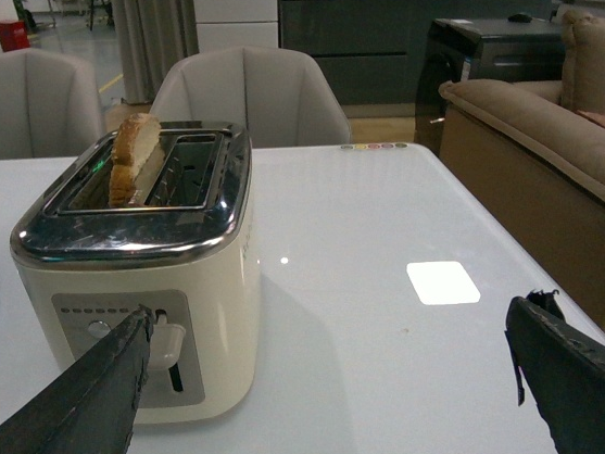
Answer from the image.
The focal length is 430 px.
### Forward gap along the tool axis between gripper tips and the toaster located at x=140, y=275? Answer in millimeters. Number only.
126

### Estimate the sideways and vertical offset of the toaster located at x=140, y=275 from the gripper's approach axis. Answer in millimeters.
left by 88 / down by 89

